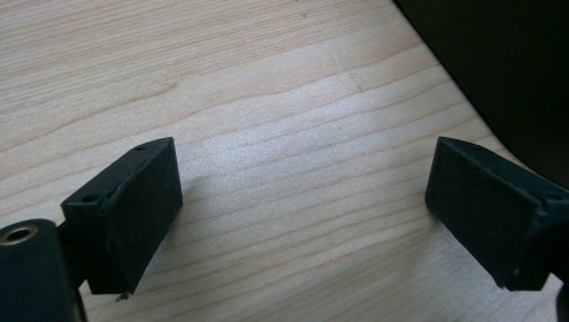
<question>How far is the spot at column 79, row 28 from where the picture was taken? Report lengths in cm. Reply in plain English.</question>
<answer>Relative to the camera, the spot at column 79, row 28 sits at a depth of 13.0 centimeters.</answer>
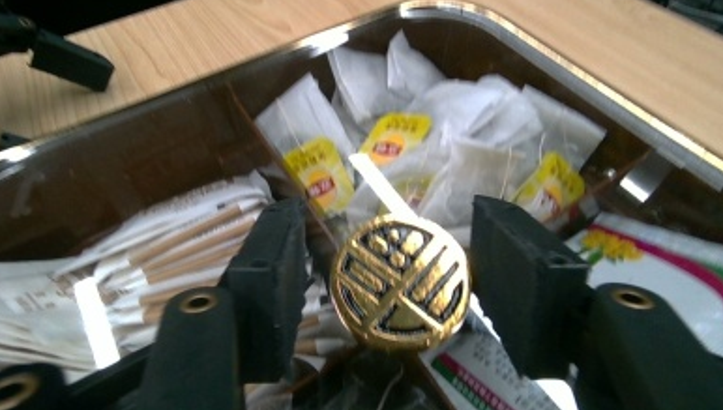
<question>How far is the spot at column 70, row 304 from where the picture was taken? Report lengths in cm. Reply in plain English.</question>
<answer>Relative to the camera, the spot at column 70, row 304 sits at a depth of 13.6 centimeters.</answer>
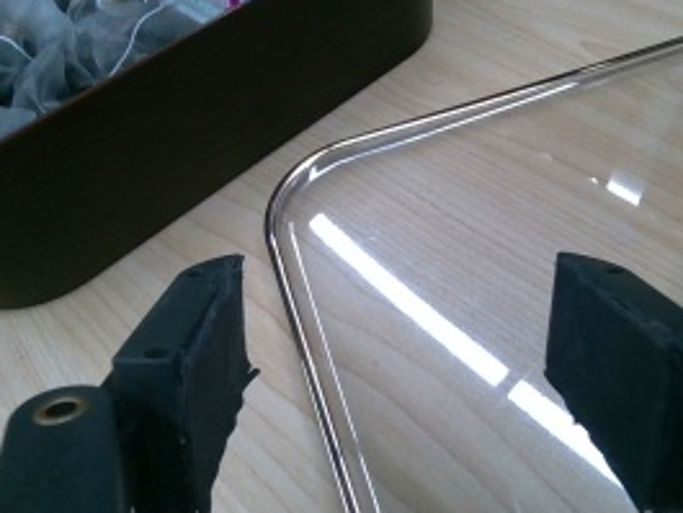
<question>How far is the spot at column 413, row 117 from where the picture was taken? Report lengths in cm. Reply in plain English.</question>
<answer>Relative to the camera, the spot at column 413, row 117 sits at a depth of 23.5 centimeters.</answer>
